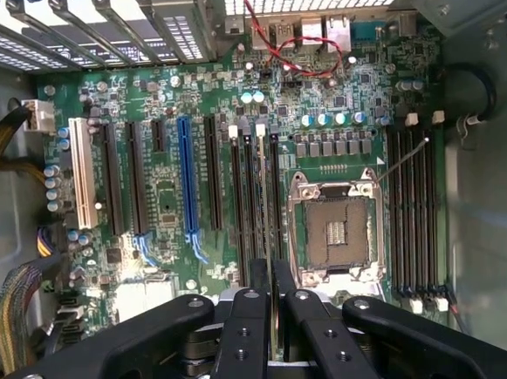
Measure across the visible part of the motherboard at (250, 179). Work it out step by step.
Actual size ≈ 32.0 cm
Edges: (47, 190), (443, 170)
Apparent size = sqrt((443 - 47)^2 + (190 - 170)^2) = 397 px
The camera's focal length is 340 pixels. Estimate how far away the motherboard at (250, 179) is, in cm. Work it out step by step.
Distance = focal length * actual size / apparent size = 340 * 32.0 / 397 = 27.4 cm
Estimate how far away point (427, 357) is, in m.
0.082
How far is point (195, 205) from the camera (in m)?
0.275
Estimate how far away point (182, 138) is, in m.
0.267
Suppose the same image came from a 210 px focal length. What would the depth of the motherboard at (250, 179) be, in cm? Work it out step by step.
Distance = focal length * actual size / apparent size = 210 * 32.0 / 397 = 16.9 cm
